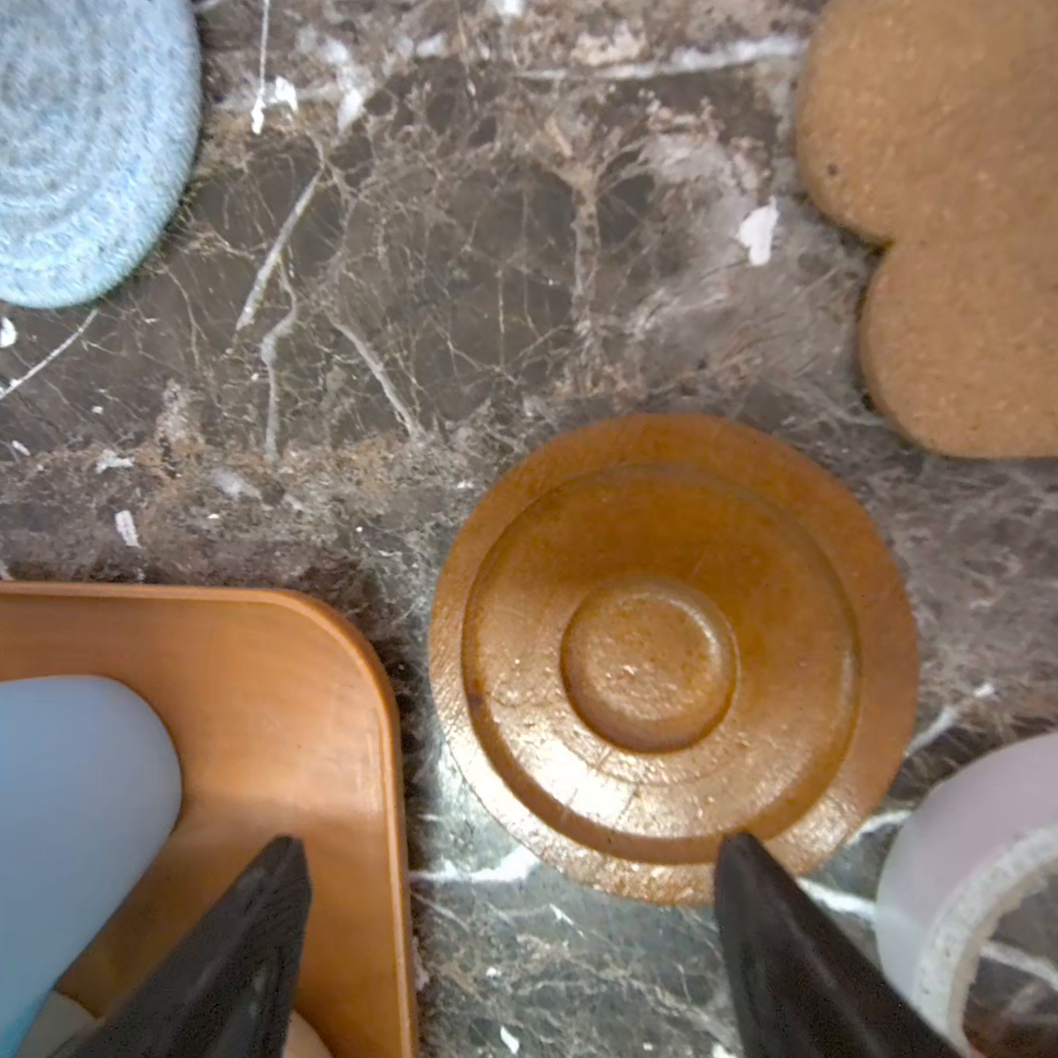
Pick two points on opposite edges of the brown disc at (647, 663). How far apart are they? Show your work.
Physical span ≈ 10.8 cm
Edge pixels: (444, 725), (902, 586)
Span in the image = sqrt((902 - 444)^2 + (725 - 586)^2) = 479 px
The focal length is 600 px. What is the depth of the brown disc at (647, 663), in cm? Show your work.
Distance = focal length * physical span / span in the image = 600 * 10.8 / 479 = 13.5 cm
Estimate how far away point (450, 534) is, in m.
0.157
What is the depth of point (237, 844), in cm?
18.3
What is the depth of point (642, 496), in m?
0.135
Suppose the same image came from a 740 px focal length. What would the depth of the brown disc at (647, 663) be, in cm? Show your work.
Distance = focal length * physical span / span in the image = 740 * 10.8 / 479 = 16.7 cm
